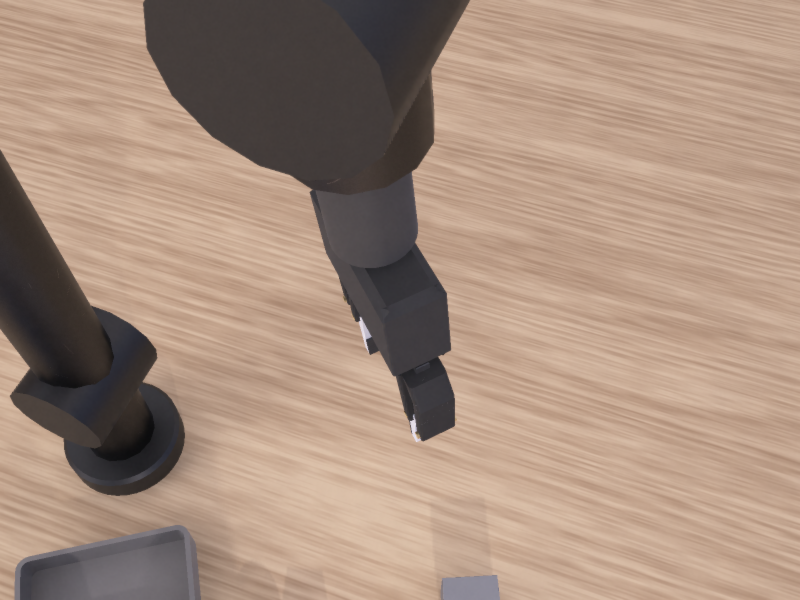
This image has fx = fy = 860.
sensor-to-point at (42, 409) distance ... 76.0 centimeters
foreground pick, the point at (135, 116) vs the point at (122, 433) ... the point at (122, 433)
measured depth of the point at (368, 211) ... 37.8 centimeters
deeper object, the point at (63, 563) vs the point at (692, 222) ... the point at (692, 222)
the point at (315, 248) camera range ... 106.8 centimeters
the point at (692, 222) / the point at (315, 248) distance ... 47.4 centimeters
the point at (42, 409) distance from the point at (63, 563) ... 18.4 centimeters
